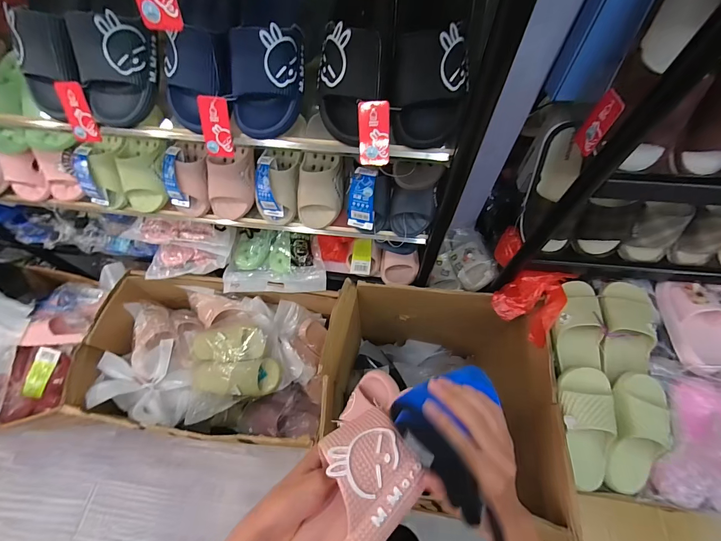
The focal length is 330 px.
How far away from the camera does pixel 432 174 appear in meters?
0.672

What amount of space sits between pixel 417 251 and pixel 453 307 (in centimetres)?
23.2

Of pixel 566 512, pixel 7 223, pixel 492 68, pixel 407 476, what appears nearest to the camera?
pixel 407 476

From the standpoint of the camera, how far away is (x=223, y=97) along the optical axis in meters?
0.529

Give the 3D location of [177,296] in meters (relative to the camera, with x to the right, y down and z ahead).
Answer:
(-0.642, 0.090, 1.169)

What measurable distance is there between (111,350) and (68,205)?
431 millimetres

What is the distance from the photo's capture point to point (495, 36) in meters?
0.356

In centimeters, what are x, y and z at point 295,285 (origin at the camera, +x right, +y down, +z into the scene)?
(-19.2, 4.3, 98.7)

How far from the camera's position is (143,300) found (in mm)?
1083

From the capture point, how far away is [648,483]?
660 mm

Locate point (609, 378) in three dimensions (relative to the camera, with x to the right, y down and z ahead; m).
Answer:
(0.527, 0.229, 0.705)

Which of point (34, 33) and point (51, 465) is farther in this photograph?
point (51, 465)

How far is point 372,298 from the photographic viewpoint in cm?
114.4

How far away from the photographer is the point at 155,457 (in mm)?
1448

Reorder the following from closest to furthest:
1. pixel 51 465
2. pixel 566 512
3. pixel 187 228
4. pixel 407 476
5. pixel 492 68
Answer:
pixel 407 476 < pixel 492 68 < pixel 566 512 < pixel 187 228 < pixel 51 465

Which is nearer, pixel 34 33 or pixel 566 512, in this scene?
pixel 34 33

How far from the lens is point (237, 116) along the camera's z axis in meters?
0.545

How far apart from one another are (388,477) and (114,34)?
2.338ft

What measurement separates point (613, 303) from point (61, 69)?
1111mm

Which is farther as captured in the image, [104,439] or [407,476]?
[104,439]

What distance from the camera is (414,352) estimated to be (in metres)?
1.391

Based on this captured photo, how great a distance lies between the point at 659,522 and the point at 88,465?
230.1cm

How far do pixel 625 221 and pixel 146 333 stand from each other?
126.1 centimetres
